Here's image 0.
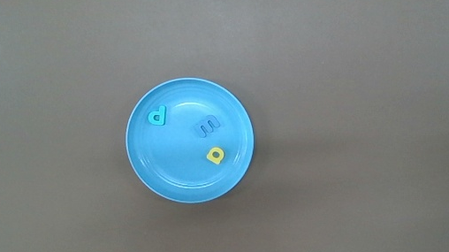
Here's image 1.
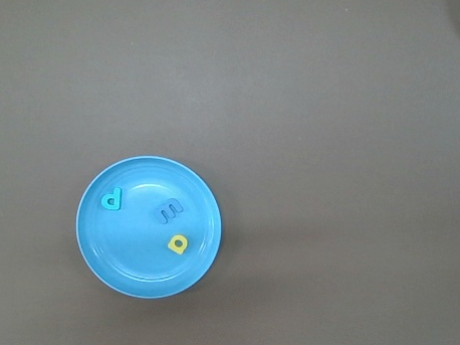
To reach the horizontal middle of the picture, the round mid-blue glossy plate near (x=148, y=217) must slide right.
